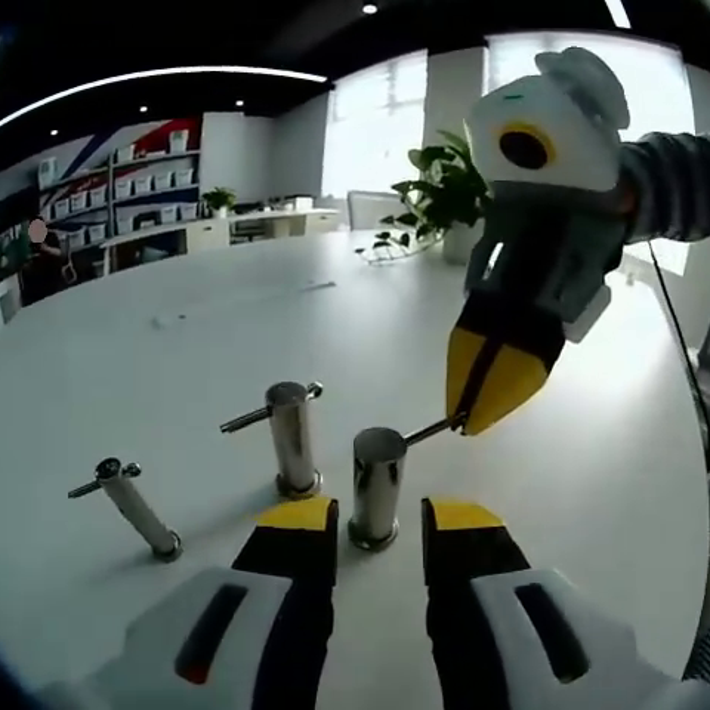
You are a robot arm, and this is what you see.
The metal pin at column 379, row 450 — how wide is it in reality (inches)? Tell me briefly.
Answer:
roughly 0.7 inches
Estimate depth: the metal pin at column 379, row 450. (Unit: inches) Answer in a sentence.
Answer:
It's 4.3 inches away.
